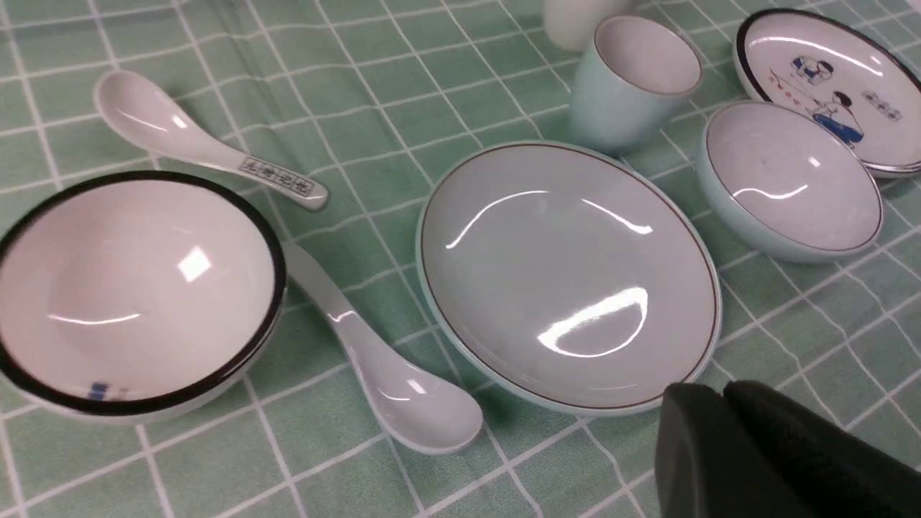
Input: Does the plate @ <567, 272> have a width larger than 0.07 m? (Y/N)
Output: Y
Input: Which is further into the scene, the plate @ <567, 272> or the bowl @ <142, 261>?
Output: plate
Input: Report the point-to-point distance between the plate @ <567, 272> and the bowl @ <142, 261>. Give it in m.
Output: 0.224
